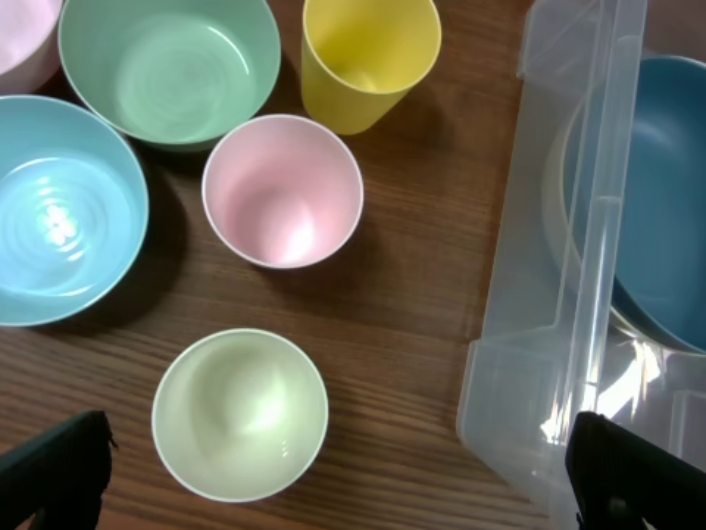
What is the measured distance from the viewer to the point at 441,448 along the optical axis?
31.4cm

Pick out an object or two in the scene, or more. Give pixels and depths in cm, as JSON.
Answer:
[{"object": "pale green cup", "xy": [239, 412], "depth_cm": 28.4}, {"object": "yellow cup", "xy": [371, 59], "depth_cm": 32.2}, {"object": "pink cup", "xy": [280, 192], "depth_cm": 30.5}, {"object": "light blue bowl", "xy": [15, 206], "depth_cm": 27.2}, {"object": "green bowl", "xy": [169, 66], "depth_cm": 30.6}]

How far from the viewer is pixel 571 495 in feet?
0.61

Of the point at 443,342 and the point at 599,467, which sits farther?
the point at 443,342

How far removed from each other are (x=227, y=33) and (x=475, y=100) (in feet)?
0.60

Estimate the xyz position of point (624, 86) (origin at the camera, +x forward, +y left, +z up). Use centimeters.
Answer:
(22.4, -12.7, 8.4)

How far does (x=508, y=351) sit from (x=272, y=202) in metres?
0.17

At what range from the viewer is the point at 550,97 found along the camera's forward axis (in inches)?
11.72

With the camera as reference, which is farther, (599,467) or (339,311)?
(339,311)

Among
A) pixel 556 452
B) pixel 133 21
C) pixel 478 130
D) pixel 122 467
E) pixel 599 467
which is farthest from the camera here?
pixel 478 130

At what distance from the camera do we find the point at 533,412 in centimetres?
22.5

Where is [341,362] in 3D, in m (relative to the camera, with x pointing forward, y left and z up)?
(0.306, 0.007, -0.063)

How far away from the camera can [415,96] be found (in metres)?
0.34

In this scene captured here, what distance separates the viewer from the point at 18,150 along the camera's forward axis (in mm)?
266

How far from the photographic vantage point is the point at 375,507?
299 mm

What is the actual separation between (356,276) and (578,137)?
152 mm

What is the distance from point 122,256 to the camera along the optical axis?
27.2 centimetres

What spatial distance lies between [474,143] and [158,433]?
0.913 ft
